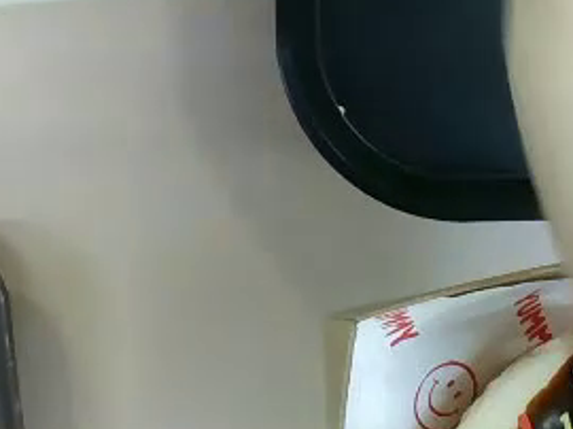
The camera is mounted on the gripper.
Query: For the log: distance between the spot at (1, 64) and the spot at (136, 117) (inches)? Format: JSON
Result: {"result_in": 2.7}
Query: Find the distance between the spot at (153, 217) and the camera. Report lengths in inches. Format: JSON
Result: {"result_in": 13.5}
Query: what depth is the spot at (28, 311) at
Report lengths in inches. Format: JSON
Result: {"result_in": 13.5}
